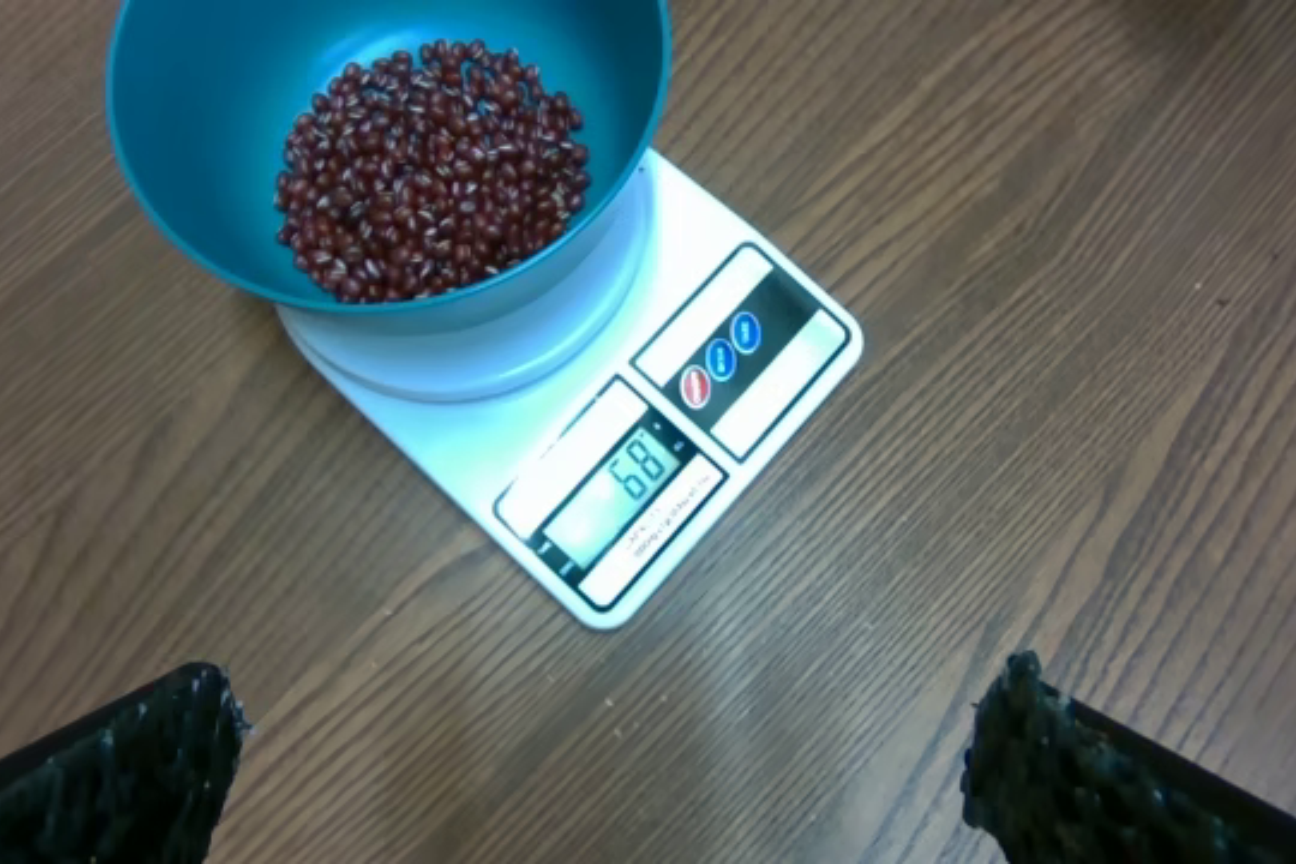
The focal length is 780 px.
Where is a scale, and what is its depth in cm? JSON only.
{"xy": [596, 416], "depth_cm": 28.2}
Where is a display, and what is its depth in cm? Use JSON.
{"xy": [618, 490], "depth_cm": 27.9}
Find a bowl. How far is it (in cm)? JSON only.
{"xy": [222, 63], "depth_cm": 26.5}
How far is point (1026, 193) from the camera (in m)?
0.323
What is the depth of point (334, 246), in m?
0.268
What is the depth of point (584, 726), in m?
0.276
